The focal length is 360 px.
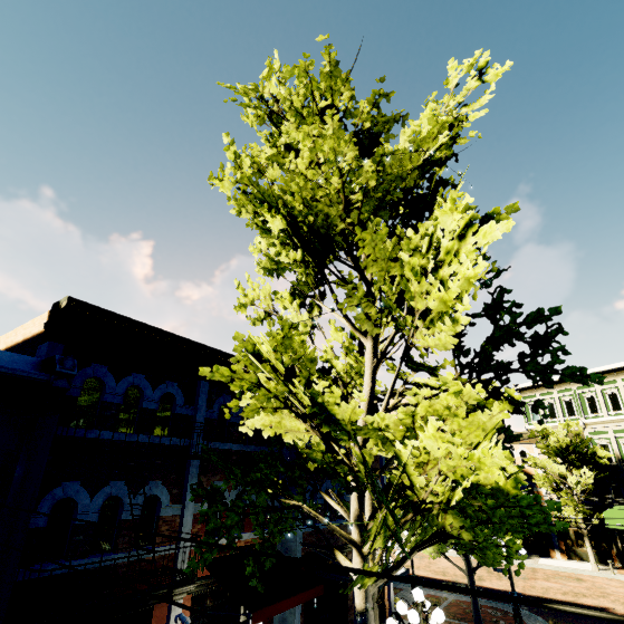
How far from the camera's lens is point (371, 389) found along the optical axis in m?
7.90

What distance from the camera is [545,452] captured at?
27927mm

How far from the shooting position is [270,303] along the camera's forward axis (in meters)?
12.2

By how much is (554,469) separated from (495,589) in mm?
11573

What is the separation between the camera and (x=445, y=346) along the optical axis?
5.80 m

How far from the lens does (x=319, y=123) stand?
8955mm

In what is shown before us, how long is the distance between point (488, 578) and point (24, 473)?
27672 millimetres

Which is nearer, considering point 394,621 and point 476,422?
point 476,422

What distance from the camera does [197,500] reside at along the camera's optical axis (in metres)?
9.44

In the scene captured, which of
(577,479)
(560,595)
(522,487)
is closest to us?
(560,595)

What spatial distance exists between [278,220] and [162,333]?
430 centimetres

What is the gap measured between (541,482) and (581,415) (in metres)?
7.38

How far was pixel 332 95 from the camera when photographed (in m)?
8.71

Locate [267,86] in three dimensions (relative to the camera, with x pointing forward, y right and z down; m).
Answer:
(10.00, -1.24, -6.16)

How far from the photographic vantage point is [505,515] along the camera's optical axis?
6.00 m

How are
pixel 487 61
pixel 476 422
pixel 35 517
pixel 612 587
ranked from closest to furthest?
pixel 476 422, pixel 35 517, pixel 487 61, pixel 612 587

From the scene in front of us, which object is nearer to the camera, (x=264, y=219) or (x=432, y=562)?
(x=264, y=219)

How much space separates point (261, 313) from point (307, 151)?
5.73 meters

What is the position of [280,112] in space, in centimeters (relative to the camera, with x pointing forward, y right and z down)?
(929, -81, -508)

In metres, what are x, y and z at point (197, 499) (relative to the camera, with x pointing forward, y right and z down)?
(9.45, -3.14, 5.10)

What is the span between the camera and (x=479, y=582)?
71.9 ft

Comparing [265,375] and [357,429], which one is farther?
[265,375]

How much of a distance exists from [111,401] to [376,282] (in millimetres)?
6654
